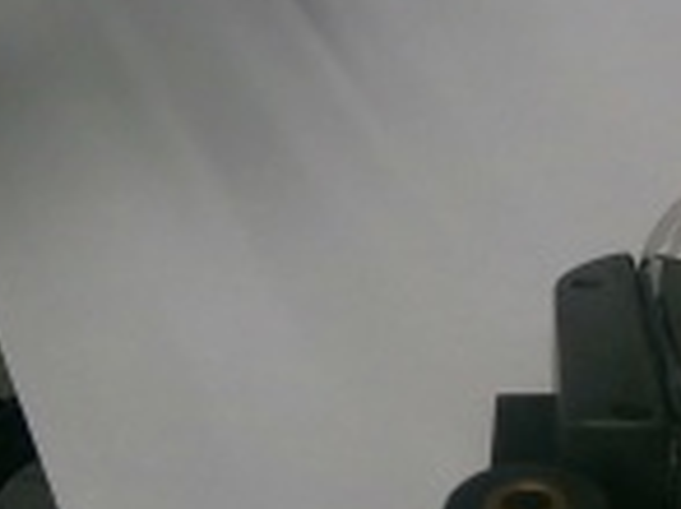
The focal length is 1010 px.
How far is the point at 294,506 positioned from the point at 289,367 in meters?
0.034

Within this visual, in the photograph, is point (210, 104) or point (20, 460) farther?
point (20, 460)

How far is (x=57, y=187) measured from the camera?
30.9cm

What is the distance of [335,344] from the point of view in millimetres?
247

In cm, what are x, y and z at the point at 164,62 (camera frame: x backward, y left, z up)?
(-31.1, 4.9, 5.6)

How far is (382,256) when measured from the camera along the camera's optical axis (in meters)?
0.251

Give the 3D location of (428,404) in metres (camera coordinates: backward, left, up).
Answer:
(-0.230, -0.021, -0.034)

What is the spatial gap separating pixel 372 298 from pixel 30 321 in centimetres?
10.1

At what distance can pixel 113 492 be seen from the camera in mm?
260

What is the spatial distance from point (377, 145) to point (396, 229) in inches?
1.01

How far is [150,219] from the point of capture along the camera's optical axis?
0.289 m

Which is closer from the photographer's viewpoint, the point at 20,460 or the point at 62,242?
the point at 62,242

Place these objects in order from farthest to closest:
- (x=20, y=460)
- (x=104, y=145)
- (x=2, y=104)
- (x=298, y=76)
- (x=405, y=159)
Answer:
(x=20, y=460) → (x=2, y=104) → (x=104, y=145) → (x=298, y=76) → (x=405, y=159)

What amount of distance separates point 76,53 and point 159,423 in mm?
127

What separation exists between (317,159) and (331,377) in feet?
0.200

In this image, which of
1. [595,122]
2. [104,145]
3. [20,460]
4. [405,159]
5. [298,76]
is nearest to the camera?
[595,122]

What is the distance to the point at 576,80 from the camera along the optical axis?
0.246 metres

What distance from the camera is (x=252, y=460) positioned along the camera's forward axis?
0.245 meters

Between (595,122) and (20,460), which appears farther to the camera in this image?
(20,460)

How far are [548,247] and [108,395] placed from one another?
11.9 cm

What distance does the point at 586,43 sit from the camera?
0.248 metres

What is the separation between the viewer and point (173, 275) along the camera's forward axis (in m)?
0.278

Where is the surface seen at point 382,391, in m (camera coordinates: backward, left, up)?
(-0.236, -0.010, -0.032)
